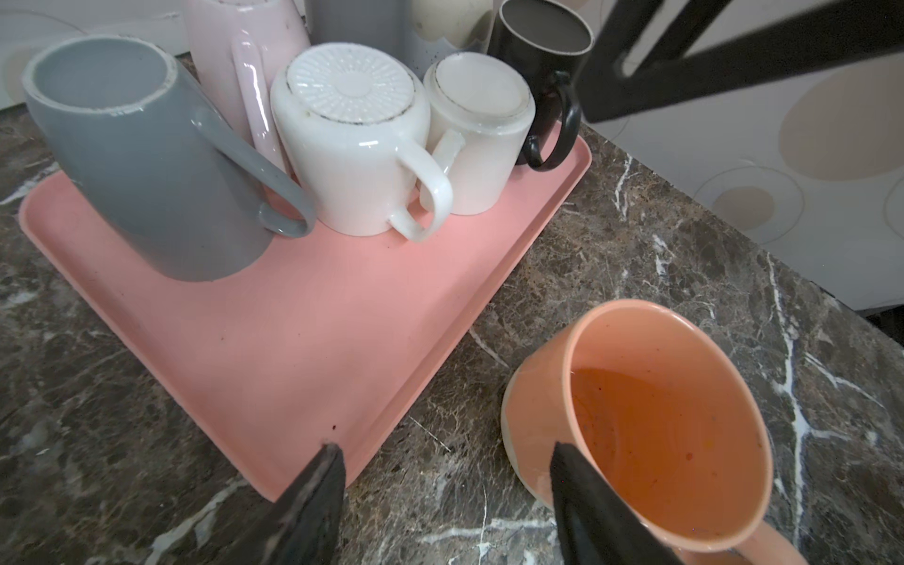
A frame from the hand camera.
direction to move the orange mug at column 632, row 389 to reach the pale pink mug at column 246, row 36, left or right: left
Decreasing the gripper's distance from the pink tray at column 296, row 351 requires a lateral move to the left.
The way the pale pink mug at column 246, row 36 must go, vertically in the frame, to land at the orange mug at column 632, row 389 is down.
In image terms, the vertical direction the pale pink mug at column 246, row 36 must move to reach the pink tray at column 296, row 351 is down.
